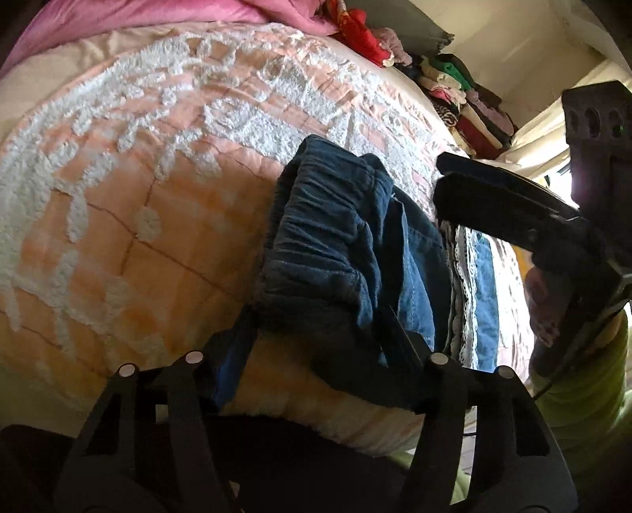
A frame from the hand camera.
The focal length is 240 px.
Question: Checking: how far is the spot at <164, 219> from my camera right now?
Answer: 4.3 in.

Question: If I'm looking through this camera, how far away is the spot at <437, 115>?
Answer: 38.7 in.

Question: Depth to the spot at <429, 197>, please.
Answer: 11.7 in.

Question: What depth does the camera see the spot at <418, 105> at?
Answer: 30.4 in.

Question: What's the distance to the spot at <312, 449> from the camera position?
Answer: 4.5 in.

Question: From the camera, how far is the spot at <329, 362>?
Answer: 4.1 in.

